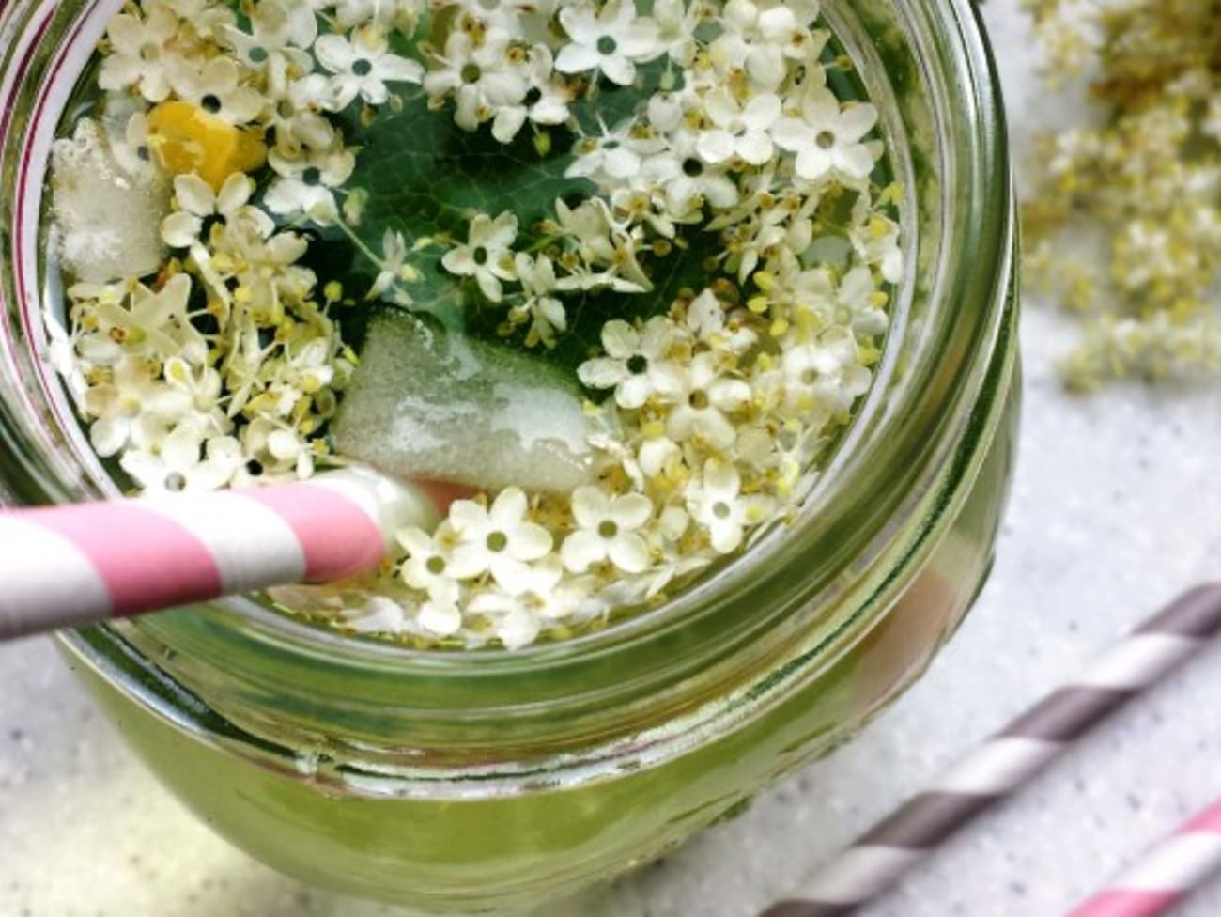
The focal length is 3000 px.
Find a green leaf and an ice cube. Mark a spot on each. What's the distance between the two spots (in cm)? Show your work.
Green leaf: pixel (488, 182), depth ≈ 21.8 cm
Ice cube: pixel (464, 412), depth ≈ 21.0 cm
Difference across the image ≈ 1.7 cm
Depth difference = 21.8 - 21.0 = 0.8 cm
Straight-line distance = √(difference across the image² + depth difference²) = √(1.7² + 0.8²) = 1.9 cm
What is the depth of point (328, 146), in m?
0.217
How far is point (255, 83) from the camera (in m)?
0.218
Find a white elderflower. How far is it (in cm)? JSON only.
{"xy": [135, 322], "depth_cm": 21.1}
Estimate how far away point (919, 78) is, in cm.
21.2
